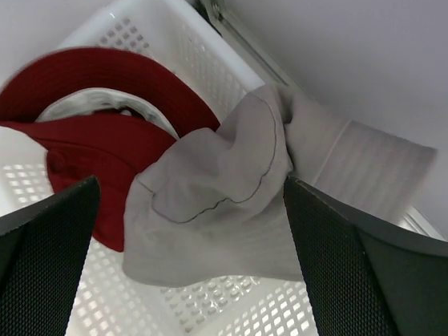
<question>Suppose the picture is mirrored top-to-bottom. Is the grey hat located at (211,200) then to the right or left of the dark red hat located at (96,139)?</question>
<answer>Right</answer>
<question>Spin the picture a full turn in its own plane. Which side of the dark red hat located at (96,139) is the grey hat located at (211,200) on then, left or right?</question>
<answer>Right</answer>
<question>A scanner reads this picture one horizontal line at a time, beginning with the top line. Which of the grey hat located at (211,200) or the dark red hat located at (96,139) does it reach first?</question>
<answer>The dark red hat</answer>
